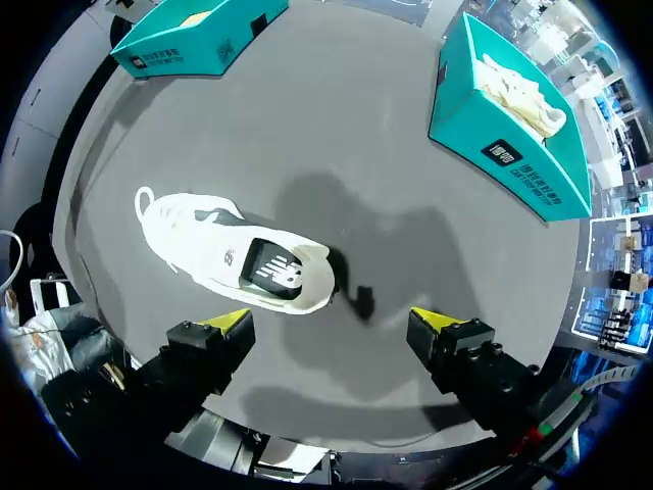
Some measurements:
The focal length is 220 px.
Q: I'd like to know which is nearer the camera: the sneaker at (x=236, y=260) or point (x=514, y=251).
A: the sneaker at (x=236, y=260)
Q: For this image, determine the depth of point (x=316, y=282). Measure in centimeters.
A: 19.5 centimeters
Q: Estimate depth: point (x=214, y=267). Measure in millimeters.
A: 197 millimeters
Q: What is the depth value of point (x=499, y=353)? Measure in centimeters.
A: 5.3 centimeters
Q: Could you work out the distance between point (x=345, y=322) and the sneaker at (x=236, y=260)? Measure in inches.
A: 6.9 inches
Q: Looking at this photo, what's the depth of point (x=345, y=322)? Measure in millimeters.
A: 288 millimeters
